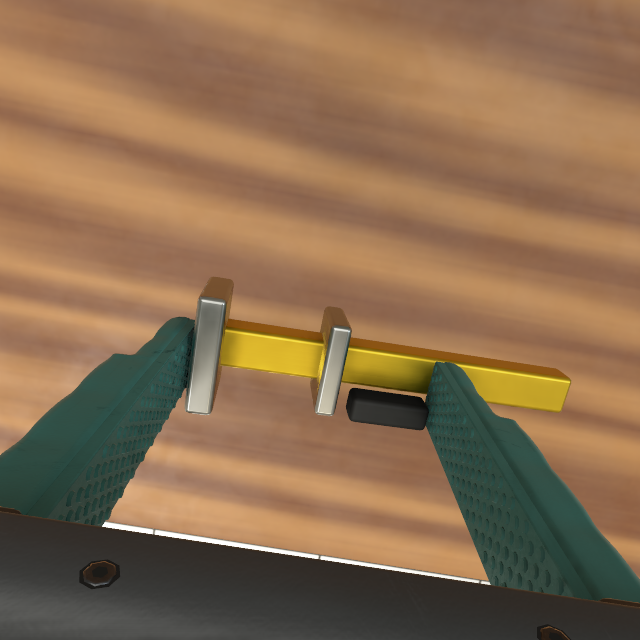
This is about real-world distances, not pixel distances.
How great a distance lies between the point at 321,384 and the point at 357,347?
2.1 cm

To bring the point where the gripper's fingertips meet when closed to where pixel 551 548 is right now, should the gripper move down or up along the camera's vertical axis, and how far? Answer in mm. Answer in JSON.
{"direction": "down", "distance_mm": 26}

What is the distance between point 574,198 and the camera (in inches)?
11.75

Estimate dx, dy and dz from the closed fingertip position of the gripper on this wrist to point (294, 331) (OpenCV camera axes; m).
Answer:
(-0.007, -0.015, -0.001)

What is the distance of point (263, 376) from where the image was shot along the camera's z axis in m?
0.33

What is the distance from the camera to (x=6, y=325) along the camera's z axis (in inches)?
12.60

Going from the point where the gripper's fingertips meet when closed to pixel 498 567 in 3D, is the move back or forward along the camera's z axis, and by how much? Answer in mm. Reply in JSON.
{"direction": "back", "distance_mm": 85}

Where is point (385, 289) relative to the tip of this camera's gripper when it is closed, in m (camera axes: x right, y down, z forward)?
(0.041, -0.037, 0.106)

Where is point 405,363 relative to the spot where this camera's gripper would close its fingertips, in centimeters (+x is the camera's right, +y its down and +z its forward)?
(3.6, -0.2, -0.2)

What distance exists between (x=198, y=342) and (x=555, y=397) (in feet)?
0.47

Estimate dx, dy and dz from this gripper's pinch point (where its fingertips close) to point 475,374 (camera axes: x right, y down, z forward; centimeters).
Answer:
(6.4, 0.2, 0.2)

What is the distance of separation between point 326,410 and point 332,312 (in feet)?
0.12

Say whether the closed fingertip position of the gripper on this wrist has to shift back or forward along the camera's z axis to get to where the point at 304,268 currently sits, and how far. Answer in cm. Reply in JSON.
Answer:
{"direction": "forward", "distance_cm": 10.3}

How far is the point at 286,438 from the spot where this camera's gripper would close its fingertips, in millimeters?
147

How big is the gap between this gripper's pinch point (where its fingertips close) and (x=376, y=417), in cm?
3.1

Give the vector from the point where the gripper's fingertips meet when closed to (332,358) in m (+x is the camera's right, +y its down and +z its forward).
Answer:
(0.007, -0.005, -0.015)

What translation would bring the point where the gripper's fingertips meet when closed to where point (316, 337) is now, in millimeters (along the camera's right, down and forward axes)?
(1, -12, -3)

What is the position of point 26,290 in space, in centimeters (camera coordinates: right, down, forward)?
(-17.3, -1.7, 31.4)

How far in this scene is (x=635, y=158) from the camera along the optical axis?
0.29 m

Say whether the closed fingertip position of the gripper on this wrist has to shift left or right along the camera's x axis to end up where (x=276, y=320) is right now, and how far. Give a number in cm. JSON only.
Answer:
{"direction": "left", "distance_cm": 2.3}
